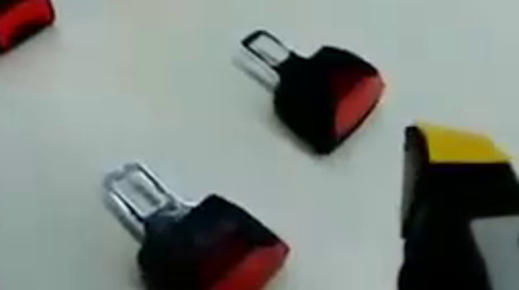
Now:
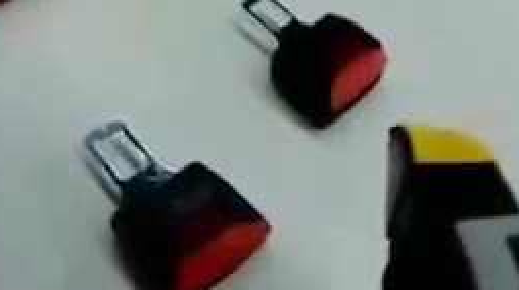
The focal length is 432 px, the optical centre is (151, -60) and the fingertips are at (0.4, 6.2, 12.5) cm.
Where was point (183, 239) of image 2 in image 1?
[207, 267]
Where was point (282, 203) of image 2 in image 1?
[296, 228]
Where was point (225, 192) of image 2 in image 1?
[244, 220]
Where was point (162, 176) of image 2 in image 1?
[181, 211]
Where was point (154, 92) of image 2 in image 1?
[164, 133]
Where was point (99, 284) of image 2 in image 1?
out of view
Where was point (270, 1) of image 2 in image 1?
[268, 37]
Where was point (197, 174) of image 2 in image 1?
[215, 206]
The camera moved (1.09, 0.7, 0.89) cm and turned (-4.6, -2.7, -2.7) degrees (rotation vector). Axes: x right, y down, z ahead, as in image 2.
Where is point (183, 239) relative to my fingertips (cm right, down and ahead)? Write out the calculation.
Match in image 1: (207, 267)
Lens distortion: too large to triangulate
Depth by eye ~ 12.9 cm
Right of the camera ~ 1.2 cm
Down from the camera ~ 10.8 cm
From the fingertips = (right, down, depth) - fingertips = (1.2, 10.8, 12.9) - (0.4, 6.2, 12.5) = (0.8, 4.6, 0.4) cm
Is that point where the fingertips would close? no
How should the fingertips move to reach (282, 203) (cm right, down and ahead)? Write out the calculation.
Match in image 1: (296, 228)
Lens distortion: too large to triangulate
Depth by eye ~ 16.1 cm
Right of the camera ~ 5.9 cm
Down from the camera ~ 11.8 cm
From the fingertips = (right, down, depth) - fingertips = (5.9, 11.8, 16.1) - (0.4, 6.2, 12.5) = (5.5, 5.6, 3.6) cm
Is that point where the fingertips would close? no
